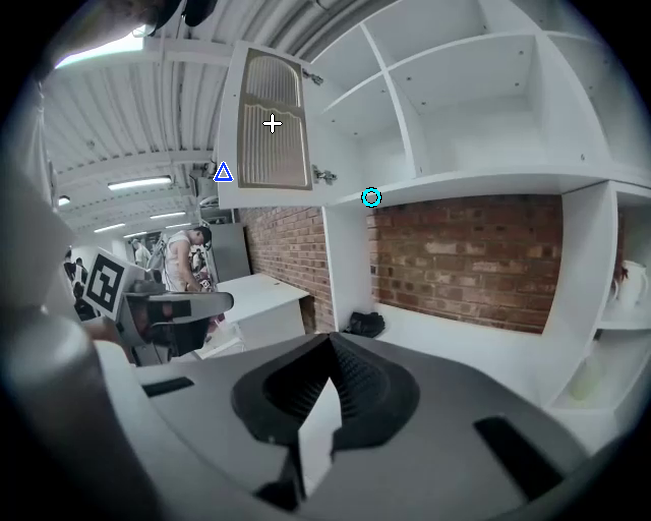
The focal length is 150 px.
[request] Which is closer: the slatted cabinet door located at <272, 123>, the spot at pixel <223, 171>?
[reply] The spot at pixel <223, 171>
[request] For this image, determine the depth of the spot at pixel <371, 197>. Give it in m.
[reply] 0.385 m
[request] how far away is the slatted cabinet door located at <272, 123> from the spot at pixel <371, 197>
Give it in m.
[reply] 0.353 m
